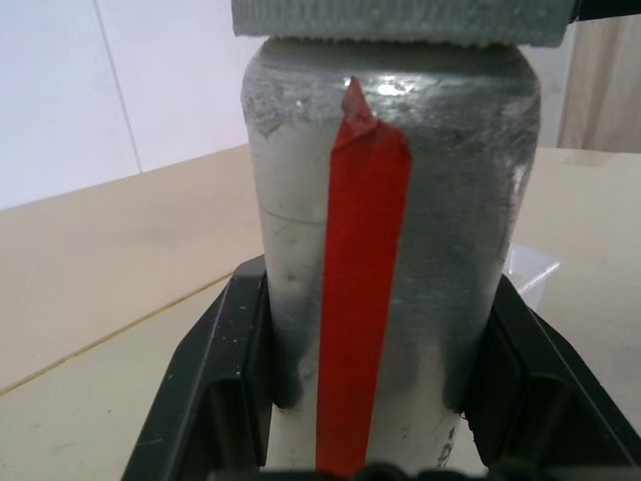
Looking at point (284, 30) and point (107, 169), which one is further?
point (107, 169)

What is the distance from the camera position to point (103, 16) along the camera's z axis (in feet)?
1.838

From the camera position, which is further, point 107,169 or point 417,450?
point 107,169

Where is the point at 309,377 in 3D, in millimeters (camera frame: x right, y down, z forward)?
(-2, 24, 70)

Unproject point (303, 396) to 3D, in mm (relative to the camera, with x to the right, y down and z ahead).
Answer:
(-3, 29, 73)

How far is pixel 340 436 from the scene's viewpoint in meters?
0.069

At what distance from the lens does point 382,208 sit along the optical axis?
58 millimetres

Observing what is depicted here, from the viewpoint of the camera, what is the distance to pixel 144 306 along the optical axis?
0.896 feet

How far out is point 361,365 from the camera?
0.204 ft

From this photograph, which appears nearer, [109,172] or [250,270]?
[250,270]

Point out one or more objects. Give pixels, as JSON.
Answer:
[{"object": "clear box", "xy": [529, 269]}, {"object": "jar", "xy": [386, 250]}]

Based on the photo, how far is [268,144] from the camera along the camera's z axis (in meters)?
0.060

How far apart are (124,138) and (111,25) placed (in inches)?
6.30

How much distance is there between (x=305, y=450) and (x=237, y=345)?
0.103ft

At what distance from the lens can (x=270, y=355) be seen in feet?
0.244

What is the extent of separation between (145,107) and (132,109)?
0.84 inches

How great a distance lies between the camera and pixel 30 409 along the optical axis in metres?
0.190
